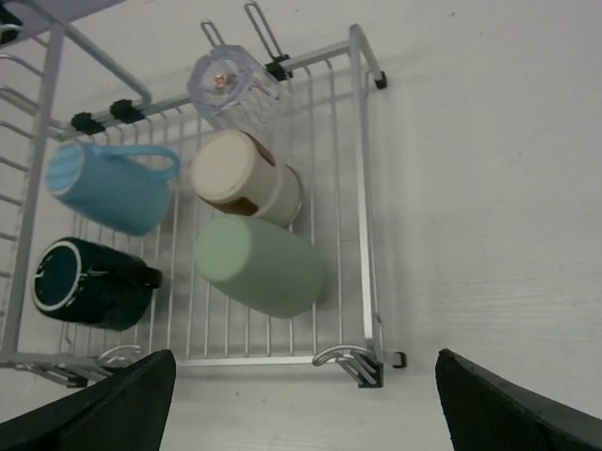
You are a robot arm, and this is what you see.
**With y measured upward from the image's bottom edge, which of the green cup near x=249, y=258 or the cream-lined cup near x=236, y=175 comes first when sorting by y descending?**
the cream-lined cup

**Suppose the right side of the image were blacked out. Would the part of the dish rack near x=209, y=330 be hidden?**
no

